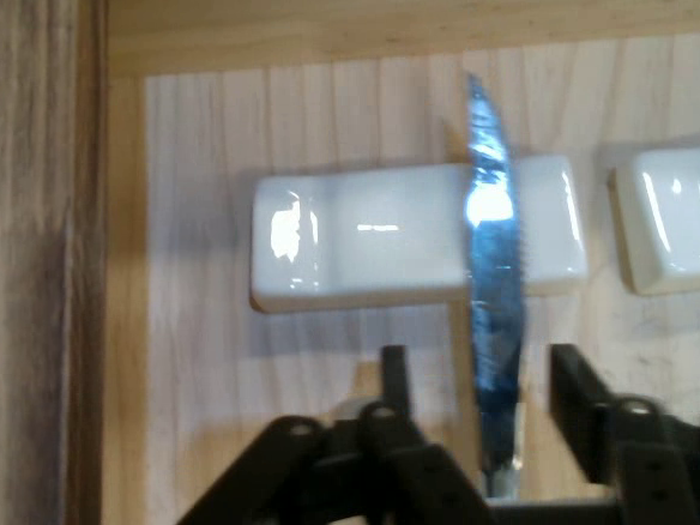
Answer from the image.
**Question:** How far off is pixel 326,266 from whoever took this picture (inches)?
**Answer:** 9.0 in.

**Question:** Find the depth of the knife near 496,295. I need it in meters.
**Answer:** 0.224 m.

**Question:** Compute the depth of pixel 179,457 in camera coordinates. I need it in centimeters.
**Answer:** 24.0 cm.

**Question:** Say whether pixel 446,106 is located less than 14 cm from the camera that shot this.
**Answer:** Nope.

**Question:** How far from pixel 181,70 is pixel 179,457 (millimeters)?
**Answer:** 136 mm.

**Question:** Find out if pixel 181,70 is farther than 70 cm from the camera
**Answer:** Nope.

